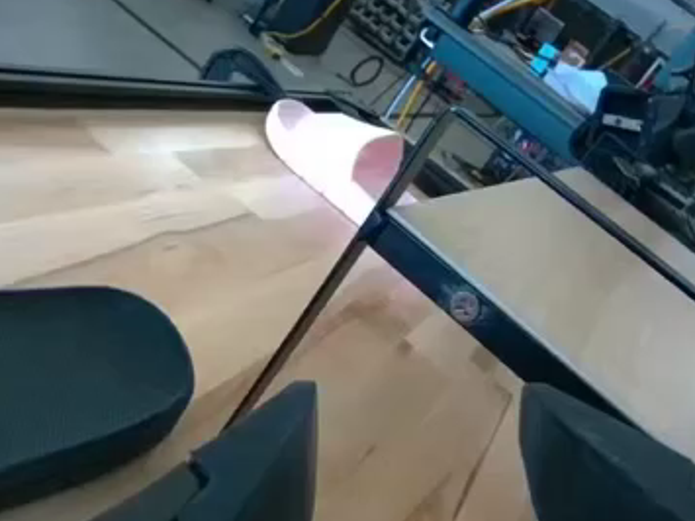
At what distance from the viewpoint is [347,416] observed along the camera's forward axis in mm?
303

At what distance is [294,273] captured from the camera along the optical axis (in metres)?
0.382

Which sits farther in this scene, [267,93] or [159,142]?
[267,93]

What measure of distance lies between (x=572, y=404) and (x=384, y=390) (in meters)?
0.245

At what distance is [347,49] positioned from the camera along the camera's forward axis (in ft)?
12.154

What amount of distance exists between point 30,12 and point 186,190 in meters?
2.620

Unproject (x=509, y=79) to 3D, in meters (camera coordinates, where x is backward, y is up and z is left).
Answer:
(-1.028, 0.289, -0.261)

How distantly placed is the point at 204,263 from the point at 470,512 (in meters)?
0.188

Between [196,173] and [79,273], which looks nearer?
[79,273]

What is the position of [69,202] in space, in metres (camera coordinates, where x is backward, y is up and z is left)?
(-0.334, 0.030, 0.144)

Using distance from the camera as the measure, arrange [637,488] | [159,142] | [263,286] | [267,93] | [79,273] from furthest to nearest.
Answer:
[267,93] → [159,142] → [263,286] → [79,273] → [637,488]

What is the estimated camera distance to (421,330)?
405mm

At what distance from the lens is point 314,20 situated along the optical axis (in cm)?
361.8

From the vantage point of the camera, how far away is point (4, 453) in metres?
0.185

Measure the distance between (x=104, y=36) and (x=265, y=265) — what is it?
107.74 inches

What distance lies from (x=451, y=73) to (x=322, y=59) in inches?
111.38

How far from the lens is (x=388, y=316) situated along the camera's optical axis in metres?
0.398

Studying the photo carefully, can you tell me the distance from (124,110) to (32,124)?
91mm

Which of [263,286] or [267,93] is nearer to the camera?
[263,286]

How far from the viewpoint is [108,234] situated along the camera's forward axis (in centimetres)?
32.8

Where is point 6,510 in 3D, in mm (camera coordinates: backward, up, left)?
(-193, -77, 105)

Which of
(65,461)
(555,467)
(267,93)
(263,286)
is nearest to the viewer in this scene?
(555,467)

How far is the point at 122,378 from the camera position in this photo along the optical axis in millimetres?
226
